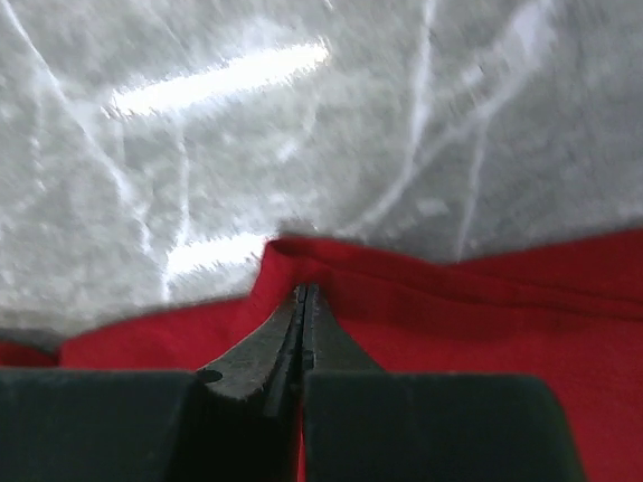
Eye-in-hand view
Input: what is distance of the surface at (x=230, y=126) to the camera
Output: The camera is 14.4 centimeters from the surface at (x=230, y=126).
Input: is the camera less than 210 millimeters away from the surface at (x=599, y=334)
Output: yes
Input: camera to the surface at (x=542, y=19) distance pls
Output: Roughly 11.5 centimeters from the viewpoint.
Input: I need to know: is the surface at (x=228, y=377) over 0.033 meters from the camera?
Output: yes
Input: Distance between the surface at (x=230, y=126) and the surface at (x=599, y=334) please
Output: Best guess: 13.5 centimeters.
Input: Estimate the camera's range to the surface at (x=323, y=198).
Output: Roughly 14.7 centimeters.
